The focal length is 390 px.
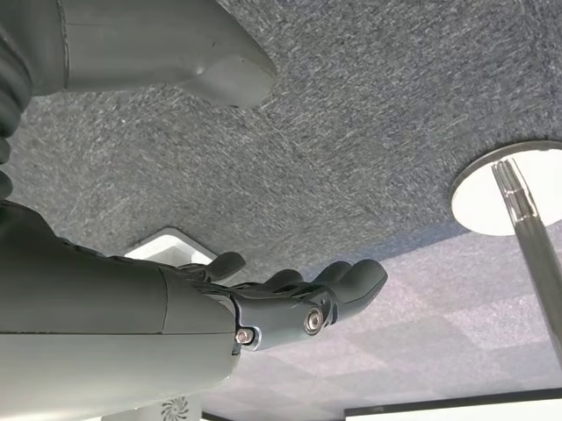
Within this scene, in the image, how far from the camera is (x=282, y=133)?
99.6cm

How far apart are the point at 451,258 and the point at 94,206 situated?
4.075ft

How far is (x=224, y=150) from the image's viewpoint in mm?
1074

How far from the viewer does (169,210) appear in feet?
4.372

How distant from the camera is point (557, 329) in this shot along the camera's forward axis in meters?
0.694

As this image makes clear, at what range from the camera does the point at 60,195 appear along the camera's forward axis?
4.519 ft

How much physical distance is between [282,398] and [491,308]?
1992 mm

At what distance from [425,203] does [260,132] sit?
498 millimetres

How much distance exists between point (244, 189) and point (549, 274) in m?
0.783

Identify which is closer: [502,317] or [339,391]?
[502,317]

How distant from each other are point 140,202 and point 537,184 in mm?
1158

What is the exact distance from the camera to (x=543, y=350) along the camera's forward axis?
1743mm

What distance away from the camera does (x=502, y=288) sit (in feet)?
4.552

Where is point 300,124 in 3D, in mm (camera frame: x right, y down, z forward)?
(48, -211, 964)

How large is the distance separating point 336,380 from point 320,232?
1534 mm

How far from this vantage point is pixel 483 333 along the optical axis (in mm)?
1701

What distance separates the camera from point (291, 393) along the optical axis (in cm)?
282.9

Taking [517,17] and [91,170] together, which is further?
[91,170]

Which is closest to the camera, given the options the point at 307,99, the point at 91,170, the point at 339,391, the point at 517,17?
the point at 517,17

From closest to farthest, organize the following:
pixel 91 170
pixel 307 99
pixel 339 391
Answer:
1. pixel 307 99
2. pixel 91 170
3. pixel 339 391

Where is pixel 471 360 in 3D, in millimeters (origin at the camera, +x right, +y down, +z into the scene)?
(944, 745, 1936)

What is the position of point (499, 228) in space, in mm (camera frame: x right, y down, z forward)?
(588, 48, 1054)

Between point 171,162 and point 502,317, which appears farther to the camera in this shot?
point 502,317
